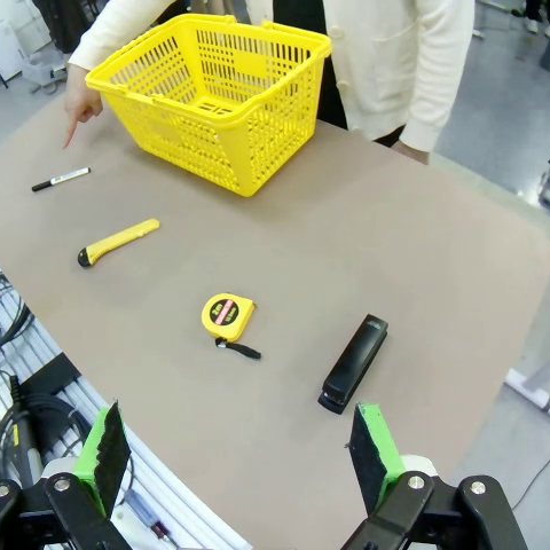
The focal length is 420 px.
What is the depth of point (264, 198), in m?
0.644
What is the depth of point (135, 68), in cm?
68.6
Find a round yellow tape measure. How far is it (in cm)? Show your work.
Pixel: (227, 312)
Opposite edges: (226, 294), (232, 349)
Apparent size = √((232 − 226)² + (349 − 294)²) = 55 px
True size ≈ 7.2 cm
Depth = focal length × true size ÷ apparent size = 420 × 7.2 ÷ 55 = 55.0 cm
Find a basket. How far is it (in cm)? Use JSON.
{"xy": [214, 94], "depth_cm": 79.2}
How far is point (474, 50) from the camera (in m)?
2.272
